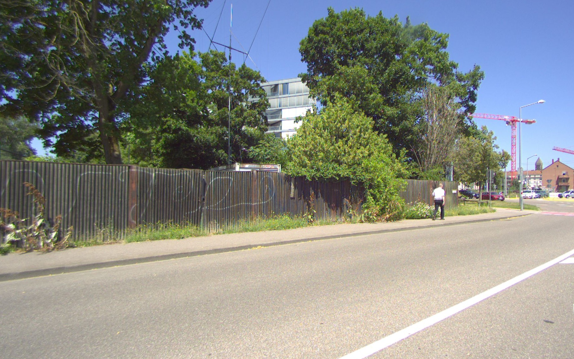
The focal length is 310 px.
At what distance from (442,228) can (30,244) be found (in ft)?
41.7

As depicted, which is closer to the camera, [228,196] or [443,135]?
[228,196]

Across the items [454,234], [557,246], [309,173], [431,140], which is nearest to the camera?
[557,246]

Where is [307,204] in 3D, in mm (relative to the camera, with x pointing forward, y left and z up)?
(12555, -861, -1006)

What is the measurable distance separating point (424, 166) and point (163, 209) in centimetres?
1698

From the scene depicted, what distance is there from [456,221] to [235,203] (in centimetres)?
1093

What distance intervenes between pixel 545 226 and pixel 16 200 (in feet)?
59.2

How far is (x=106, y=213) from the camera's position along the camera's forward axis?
27.7 ft

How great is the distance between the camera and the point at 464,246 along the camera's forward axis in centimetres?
803

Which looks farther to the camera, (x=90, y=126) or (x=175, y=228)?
(x=90, y=126)

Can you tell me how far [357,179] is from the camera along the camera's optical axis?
47.2 feet

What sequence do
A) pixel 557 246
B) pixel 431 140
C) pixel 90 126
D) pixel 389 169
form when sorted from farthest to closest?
pixel 431 140 > pixel 90 126 > pixel 389 169 > pixel 557 246

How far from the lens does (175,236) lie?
8.85 m

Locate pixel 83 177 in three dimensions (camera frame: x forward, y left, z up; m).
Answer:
(8.14, 5.36, 0.06)

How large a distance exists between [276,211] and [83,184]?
243 inches

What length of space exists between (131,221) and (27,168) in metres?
2.62

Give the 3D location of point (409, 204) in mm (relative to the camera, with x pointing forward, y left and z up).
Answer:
(15437, -6267, -1219)

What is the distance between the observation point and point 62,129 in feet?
56.9

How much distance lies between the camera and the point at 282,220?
11181 mm

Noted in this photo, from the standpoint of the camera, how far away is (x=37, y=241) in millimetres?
7183

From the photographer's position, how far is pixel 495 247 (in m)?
7.79

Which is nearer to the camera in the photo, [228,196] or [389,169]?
[228,196]

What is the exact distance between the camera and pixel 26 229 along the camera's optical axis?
24.3ft
